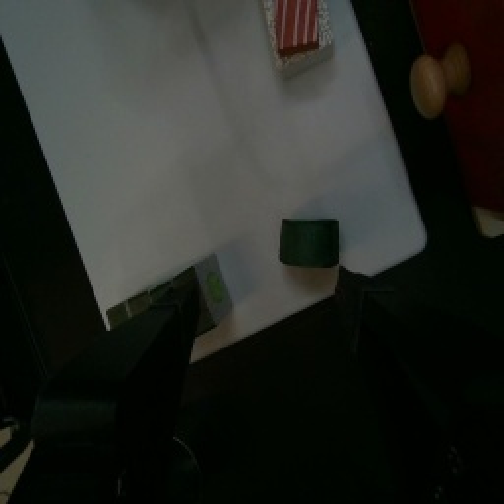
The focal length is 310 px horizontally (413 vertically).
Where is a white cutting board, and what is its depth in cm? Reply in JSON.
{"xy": [168, 132], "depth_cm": 24.3}
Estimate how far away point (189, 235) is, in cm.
24.8
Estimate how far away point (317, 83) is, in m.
0.209
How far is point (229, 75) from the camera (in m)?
0.225
